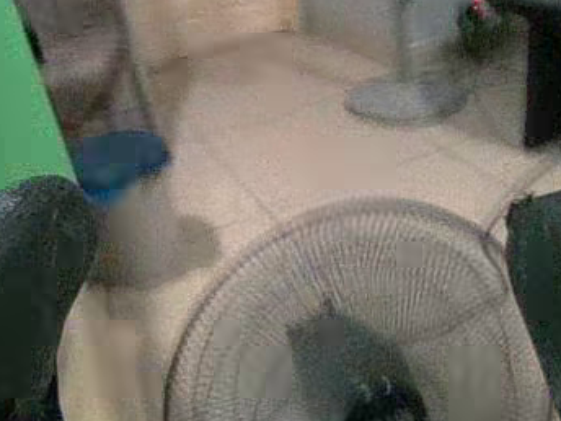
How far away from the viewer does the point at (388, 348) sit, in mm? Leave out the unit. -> 778
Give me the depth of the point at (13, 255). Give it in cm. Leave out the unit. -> 7.4
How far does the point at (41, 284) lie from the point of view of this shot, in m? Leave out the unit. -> 0.081
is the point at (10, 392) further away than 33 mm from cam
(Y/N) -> Y
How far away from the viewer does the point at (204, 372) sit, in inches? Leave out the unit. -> 30.2
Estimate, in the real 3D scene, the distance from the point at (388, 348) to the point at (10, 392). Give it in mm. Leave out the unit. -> 733
